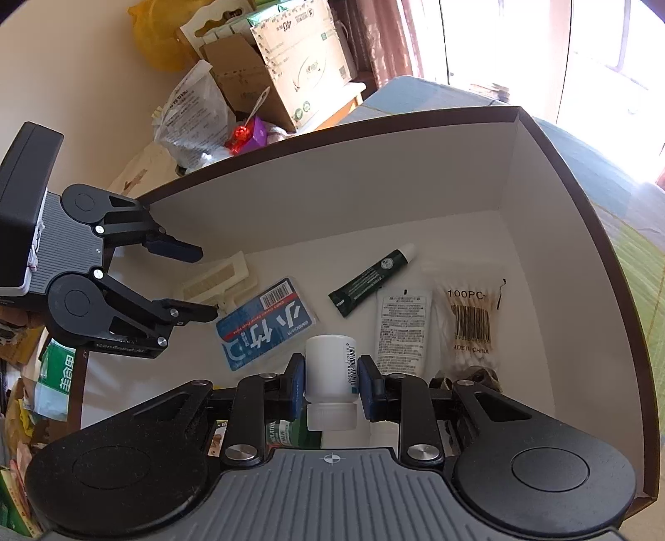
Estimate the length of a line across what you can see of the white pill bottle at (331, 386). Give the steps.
Real span ≈ 4.3 cm
Edges: (331, 334), (331, 430)
Apparent span = 430 − 334 = 96 px
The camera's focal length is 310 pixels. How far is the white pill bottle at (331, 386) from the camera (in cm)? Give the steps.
Depth = focal length × real span / apparent span = 310 × 4.3 / 96 = 13.9 cm
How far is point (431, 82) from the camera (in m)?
0.374
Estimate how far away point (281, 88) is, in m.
0.816
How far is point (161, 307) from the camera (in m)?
0.188
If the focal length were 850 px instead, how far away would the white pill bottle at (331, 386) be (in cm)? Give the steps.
Depth = focal length × real span / apparent span = 850 × 4.3 / 96 = 38.1 cm
